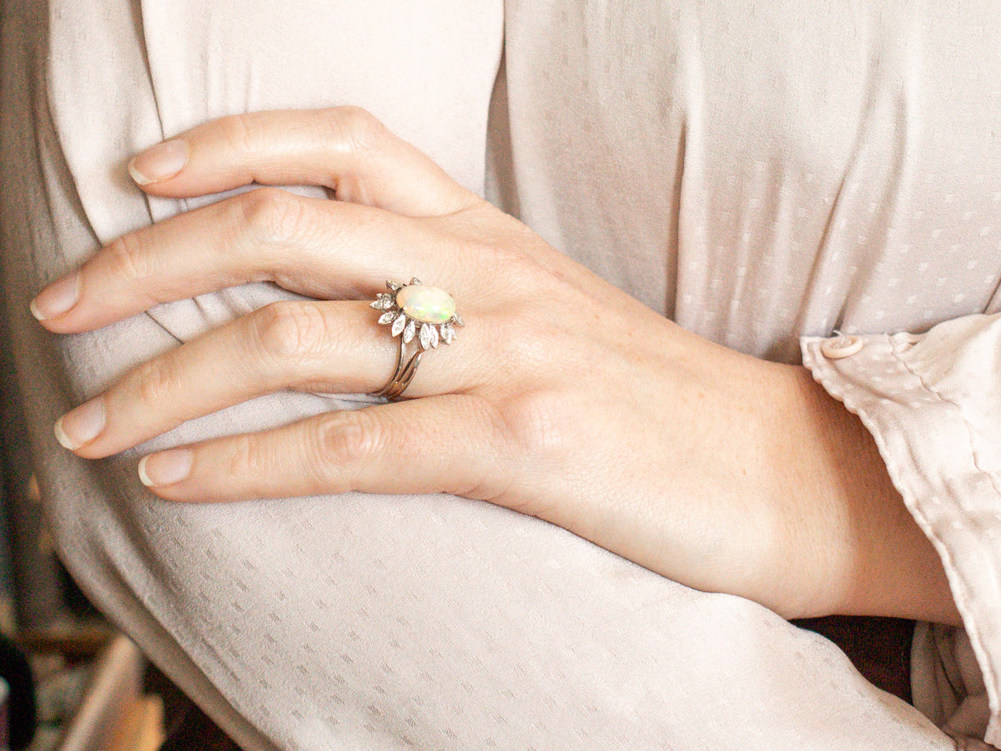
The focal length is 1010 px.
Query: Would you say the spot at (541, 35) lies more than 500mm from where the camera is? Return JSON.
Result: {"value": false}
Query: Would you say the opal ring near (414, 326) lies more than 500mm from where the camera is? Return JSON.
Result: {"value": false}
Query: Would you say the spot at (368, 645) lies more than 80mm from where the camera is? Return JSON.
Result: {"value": true}
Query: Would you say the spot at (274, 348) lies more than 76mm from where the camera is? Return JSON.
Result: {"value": true}
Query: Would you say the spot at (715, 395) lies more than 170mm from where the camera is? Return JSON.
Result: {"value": true}
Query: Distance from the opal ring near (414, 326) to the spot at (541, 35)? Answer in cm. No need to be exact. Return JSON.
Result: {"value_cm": 8}
